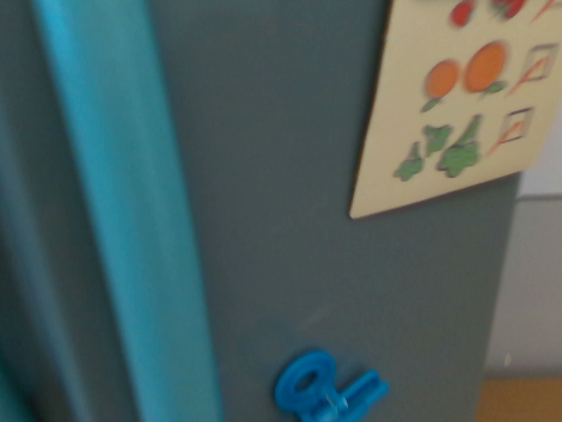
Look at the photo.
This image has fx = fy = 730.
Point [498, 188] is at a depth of 24 cm.
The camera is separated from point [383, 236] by 22 cm.
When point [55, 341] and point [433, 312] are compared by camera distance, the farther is point [433, 312].
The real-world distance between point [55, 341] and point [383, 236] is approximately 10 cm.
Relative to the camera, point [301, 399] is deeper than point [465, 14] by 4 cm.
